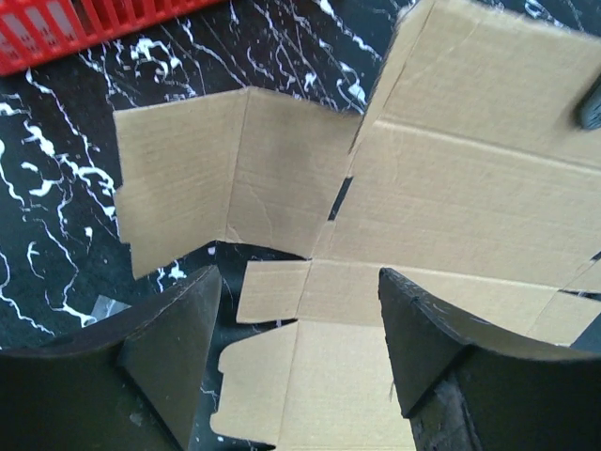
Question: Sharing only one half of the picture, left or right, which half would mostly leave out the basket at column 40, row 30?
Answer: right

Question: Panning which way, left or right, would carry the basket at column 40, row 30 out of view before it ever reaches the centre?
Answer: right

